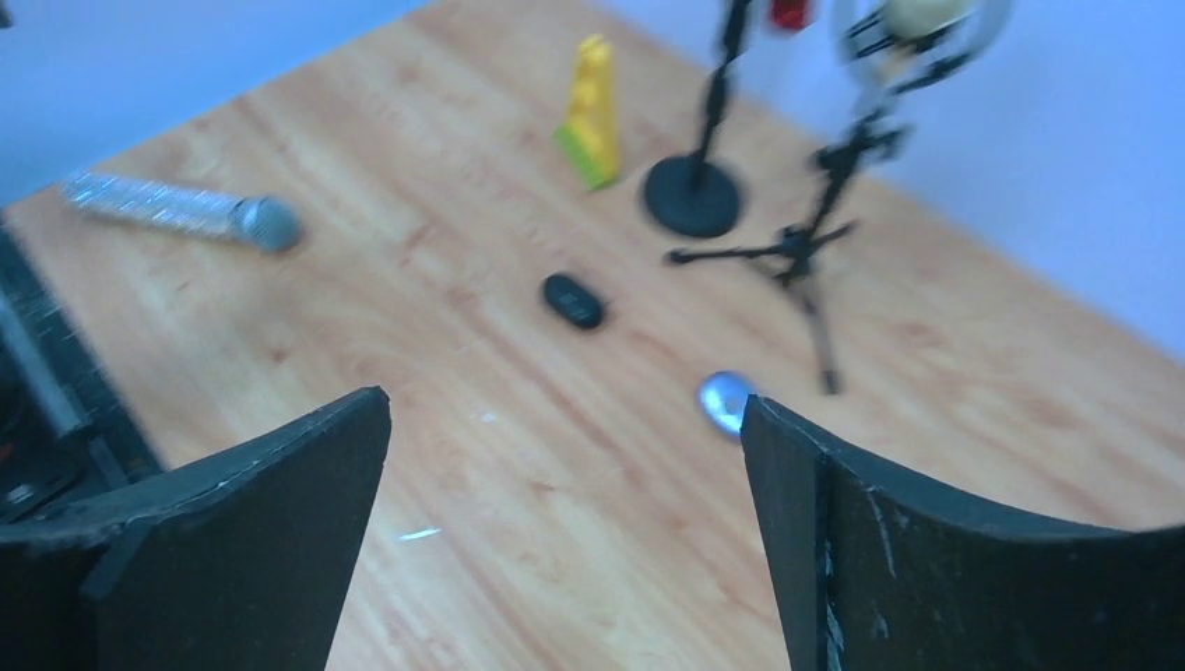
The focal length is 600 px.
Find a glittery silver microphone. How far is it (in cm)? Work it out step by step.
Location: (199, 213)
Edge pixels: (64, 182), (299, 230)
Apparent size = √((299 - 64)² + (230 - 182)²) = 240 px
Physical size ≈ 23.8 cm
Depth = focal length × physical size / apparent size = 600 × 23.8 / 240 = 59.5 cm
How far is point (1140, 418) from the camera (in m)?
0.52
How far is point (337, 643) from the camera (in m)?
0.41
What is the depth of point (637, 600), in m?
0.43
